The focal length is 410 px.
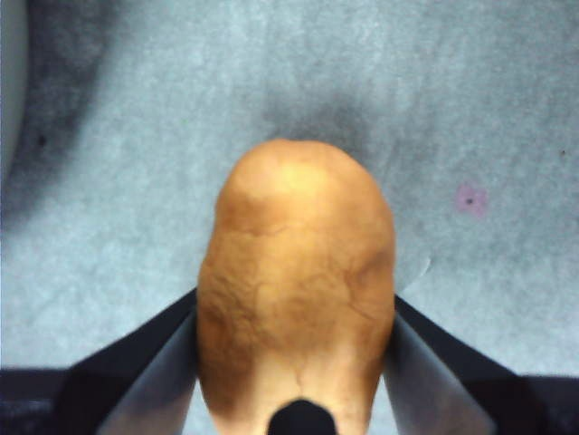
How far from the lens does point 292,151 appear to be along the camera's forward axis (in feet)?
0.328

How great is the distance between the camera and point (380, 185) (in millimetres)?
146

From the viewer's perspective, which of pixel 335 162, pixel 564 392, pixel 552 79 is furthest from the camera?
pixel 552 79

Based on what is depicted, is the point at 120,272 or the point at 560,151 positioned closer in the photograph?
the point at 560,151

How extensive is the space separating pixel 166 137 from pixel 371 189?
8.8 cm

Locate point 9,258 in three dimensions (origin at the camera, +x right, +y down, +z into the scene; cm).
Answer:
(-11.8, 1.7, 16.8)

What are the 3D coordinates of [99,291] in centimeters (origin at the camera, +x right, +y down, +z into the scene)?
(-8.0, 3.0, 16.5)

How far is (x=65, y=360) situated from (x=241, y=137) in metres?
0.119

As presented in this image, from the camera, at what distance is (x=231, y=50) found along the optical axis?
14.6cm

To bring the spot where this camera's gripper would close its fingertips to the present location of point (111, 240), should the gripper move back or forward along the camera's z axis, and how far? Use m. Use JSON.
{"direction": "forward", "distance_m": 0.028}

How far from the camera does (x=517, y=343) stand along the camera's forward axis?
14.8cm

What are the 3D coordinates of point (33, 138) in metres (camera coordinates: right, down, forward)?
(-0.103, -0.030, 0.159)

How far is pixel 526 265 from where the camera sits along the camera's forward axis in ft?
0.471

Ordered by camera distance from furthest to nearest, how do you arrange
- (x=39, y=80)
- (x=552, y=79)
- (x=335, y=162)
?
(x=39, y=80), (x=552, y=79), (x=335, y=162)

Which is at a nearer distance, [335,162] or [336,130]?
[335,162]

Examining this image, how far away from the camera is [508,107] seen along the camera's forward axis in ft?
0.451

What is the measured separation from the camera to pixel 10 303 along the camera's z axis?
0.560 feet

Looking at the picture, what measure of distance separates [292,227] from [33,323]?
0.142 m

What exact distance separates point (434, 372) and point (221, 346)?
4.8cm

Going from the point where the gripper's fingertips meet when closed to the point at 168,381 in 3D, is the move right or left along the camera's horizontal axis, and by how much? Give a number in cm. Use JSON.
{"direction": "left", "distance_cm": 3.0}

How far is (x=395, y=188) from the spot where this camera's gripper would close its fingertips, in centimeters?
5.2

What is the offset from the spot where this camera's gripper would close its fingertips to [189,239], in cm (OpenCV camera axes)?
(-4.1, -1.7, 2.4)

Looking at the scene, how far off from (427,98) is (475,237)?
5.2cm

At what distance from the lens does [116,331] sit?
0.546 ft

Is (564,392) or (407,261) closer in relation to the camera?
(564,392)

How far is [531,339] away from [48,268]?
0.187 meters

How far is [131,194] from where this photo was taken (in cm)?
15.8
